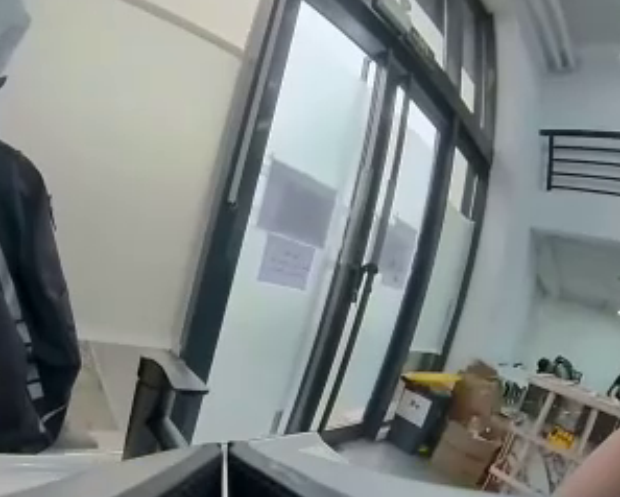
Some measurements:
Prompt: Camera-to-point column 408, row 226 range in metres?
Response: The camera is 2.10 meters from point column 408, row 226.

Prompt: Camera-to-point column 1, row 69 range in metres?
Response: The camera is 0.36 meters from point column 1, row 69.

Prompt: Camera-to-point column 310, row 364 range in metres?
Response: The camera is 1.61 meters from point column 310, row 364.

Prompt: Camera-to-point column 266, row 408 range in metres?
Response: The camera is 1.46 meters from point column 266, row 408.

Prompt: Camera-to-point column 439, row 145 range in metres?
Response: The camera is 2.34 meters from point column 439, row 145.

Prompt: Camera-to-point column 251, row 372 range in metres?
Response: The camera is 1.36 meters from point column 251, row 372.

